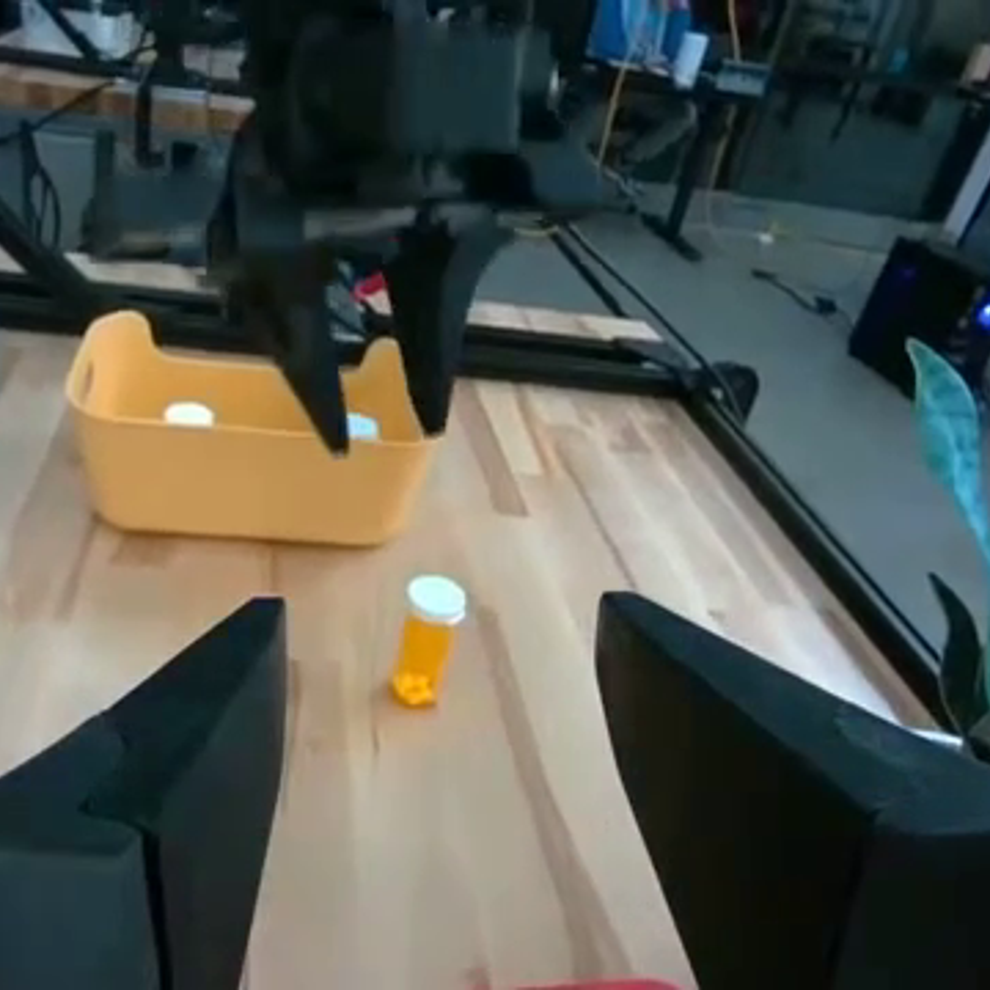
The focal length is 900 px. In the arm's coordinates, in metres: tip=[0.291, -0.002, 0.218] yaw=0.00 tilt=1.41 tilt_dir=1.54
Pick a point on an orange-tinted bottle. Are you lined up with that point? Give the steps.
Orange-tinted bottle: at (427, 639)
Where the gripper would land if lowered vertically: below the image
Gap right in the image ≈ 0.040 m
Gap up in the image ≈ 0.223 m
Image right, in the arm's axes = (cos(yaw), sin(yaw)) = (cos(0.00), sin(0.00)) = (1.000, 0.000)
Image up, in the arm's axes = (-sin(yaw), cos(yaw)) = (0.000, 1.000)
Move = gap right × image right + gap up × image up = 0.040 × (1.000, 0.000) + 0.223 × (0.000, 1.000) = (0.040, 0.223) m
New position = tip + move = (0.291, -0.002) + (0.040, 0.223) = (0.331, 0.221) m
Length of the move = √(0.040² + 0.223²) = 0.227 m
Lined up (within 0.02 m)? 0.227 ≥ 0.02, so no
